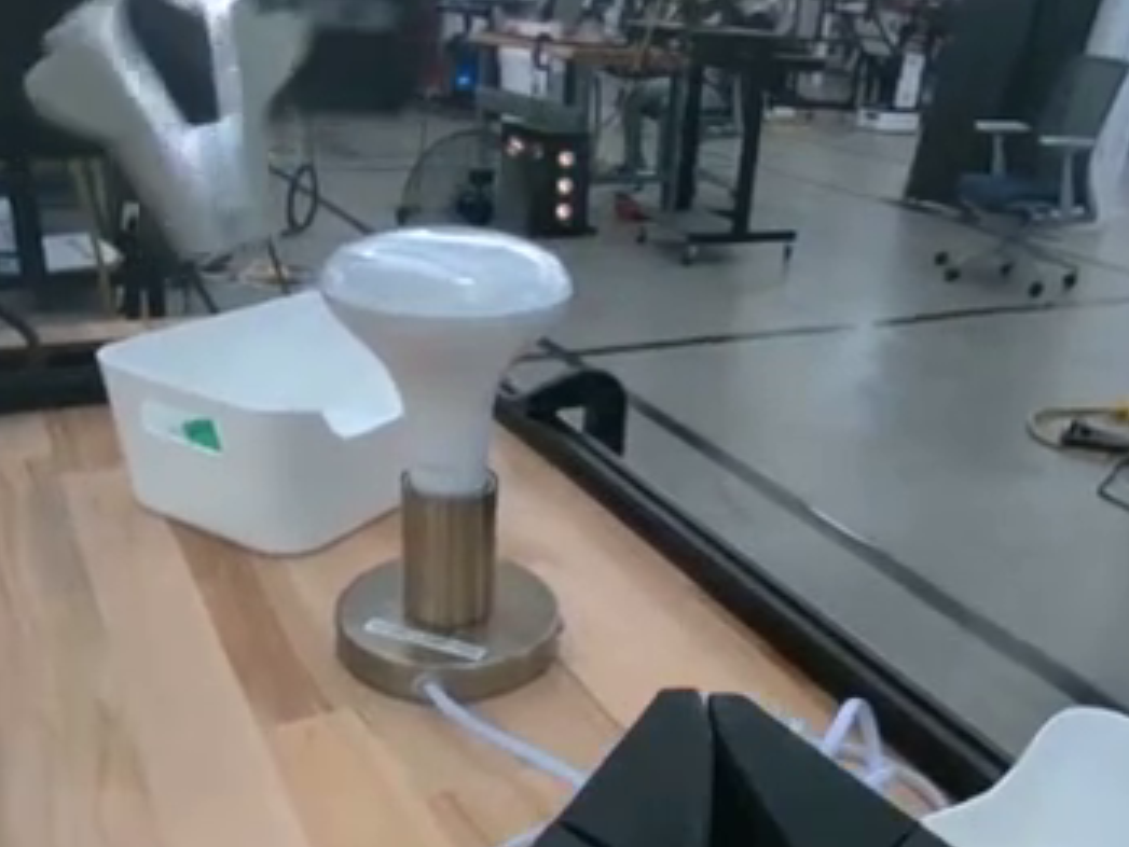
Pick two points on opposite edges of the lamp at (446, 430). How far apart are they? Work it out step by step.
Real span ≈ 18.0 cm
Edge pixels: (446, 227), (446, 686)
Apparent span = 686 - 227 = 459 px
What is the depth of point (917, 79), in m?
5.34
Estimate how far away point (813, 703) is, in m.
0.45
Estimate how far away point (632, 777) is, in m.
0.08
